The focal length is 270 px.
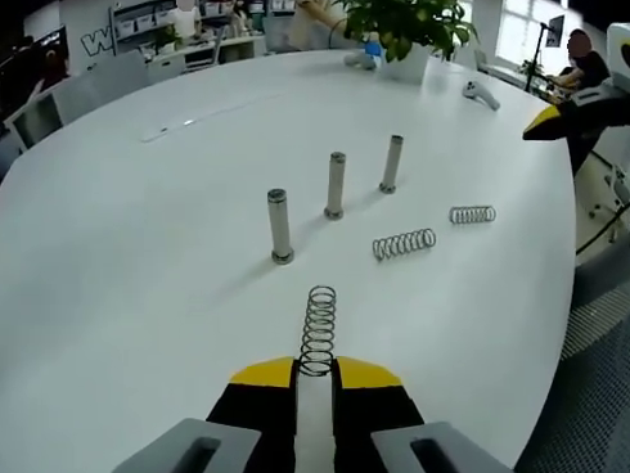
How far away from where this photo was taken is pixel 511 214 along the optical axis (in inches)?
9.80

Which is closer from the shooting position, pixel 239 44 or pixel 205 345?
pixel 205 345

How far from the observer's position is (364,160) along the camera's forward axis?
1.024 feet

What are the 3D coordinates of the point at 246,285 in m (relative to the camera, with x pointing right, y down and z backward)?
(-0.049, 0.035, -0.187)

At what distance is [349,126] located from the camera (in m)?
0.388

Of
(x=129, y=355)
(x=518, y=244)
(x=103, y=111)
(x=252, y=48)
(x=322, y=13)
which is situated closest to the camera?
(x=129, y=355)

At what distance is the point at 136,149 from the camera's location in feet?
1.166

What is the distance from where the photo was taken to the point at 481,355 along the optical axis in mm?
144

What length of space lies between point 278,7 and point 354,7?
17.464 feet

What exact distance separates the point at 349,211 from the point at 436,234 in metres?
0.082

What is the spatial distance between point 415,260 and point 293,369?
0.144m

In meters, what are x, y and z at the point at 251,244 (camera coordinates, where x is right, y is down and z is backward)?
(-0.051, 0.007, -0.215)

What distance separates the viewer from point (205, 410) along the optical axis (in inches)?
4.84

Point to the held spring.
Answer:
(319, 328)

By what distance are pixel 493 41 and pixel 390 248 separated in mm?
5852

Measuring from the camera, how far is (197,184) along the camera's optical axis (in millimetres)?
276

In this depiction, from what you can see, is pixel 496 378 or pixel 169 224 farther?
pixel 169 224

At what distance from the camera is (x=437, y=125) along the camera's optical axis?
42.0cm
